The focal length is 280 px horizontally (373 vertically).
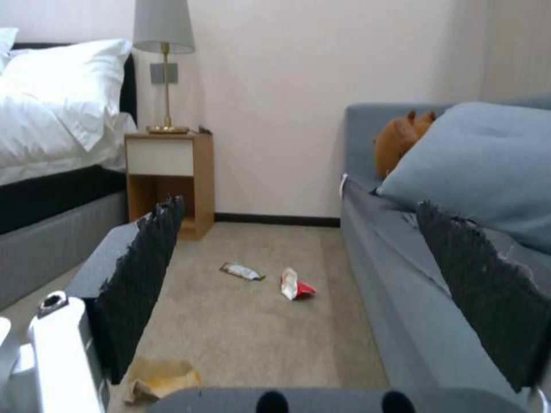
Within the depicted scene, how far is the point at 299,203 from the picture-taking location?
1808 mm

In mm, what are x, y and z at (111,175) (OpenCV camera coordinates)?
(-896, -126, 1509)

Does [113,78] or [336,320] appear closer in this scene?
[336,320]

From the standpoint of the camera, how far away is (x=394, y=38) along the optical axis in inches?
63.36

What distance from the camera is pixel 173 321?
3.047 feet

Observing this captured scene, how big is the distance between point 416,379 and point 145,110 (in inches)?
72.93

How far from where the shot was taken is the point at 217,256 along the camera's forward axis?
137.8cm

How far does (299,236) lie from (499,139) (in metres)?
1.078

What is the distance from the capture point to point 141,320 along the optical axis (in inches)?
3.27

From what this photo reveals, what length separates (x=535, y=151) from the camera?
24.87 inches

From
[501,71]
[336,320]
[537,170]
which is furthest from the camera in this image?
[501,71]

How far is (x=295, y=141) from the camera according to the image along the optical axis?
175.8 centimetres

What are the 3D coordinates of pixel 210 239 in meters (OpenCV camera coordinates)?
(-0.367, 0.139, 1.573)

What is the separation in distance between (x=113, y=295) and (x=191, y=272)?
1221 millimetres

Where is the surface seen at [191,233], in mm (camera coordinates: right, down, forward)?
(-472, 114, 1557)

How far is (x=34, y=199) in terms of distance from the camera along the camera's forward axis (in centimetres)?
106.5

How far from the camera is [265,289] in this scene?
1.118m

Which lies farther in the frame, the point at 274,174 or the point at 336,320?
the point at 274,174

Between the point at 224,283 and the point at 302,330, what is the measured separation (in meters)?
0.396

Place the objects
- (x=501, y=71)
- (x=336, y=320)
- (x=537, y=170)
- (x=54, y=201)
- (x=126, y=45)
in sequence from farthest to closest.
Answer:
1. (x=126, y=45)
2. (x=501, y=71)
3. (x=54, y=201)
4. (x=336, y=320)
5. (x=537, y=170)

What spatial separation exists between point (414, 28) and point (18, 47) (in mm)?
2462

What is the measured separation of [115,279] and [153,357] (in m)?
0.833

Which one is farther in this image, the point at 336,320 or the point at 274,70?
the point at 274,70
